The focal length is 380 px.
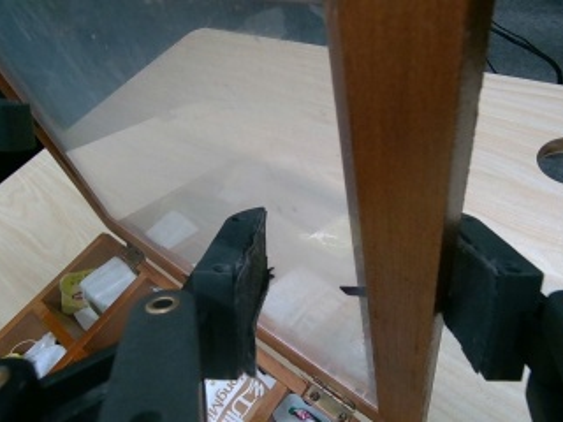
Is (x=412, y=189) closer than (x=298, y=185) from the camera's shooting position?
Yes

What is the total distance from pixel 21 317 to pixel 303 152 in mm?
287

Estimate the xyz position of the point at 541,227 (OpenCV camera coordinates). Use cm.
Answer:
(17.9, 1.2, 24.8)

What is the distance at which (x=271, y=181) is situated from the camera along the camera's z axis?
91 millimetres

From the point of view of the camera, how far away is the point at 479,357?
0.072 meters

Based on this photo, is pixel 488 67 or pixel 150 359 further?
pixel 488 67

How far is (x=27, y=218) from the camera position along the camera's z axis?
436 mm

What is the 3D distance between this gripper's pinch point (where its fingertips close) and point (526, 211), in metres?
0.214

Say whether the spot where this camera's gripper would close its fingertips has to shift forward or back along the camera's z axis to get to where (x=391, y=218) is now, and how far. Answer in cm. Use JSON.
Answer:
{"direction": "back", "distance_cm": 4.5}

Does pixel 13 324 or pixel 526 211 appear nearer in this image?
pixel 526 211

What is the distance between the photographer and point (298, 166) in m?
0.079

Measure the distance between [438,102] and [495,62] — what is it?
4.941 feet

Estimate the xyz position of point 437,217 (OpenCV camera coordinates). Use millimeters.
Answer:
(25, 1, 60)

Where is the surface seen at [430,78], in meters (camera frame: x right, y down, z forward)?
(0.019, -0.017, 0.046)

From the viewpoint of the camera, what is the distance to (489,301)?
6.9cm

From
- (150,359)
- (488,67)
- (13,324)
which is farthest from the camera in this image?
(488,67)

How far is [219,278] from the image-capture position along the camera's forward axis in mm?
71

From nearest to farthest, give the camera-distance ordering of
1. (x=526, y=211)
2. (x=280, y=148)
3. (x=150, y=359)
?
1. (x=150, y=359)
2. (x=280, y=148)
3. (x=526, y=211)

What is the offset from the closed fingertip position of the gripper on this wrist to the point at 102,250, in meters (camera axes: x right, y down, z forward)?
(-0.153, 0.024, 0.190)

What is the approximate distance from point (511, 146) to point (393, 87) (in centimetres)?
30.1

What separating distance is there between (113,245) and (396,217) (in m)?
0.270

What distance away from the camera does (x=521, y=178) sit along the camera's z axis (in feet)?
0.902

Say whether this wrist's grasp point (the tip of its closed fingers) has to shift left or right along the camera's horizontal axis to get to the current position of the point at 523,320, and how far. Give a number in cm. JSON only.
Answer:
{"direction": "right", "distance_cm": 2.6}

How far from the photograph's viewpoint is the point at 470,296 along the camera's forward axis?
75mm

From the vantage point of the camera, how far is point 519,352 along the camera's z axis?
69 millimetres

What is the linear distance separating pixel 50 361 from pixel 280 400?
0.163m
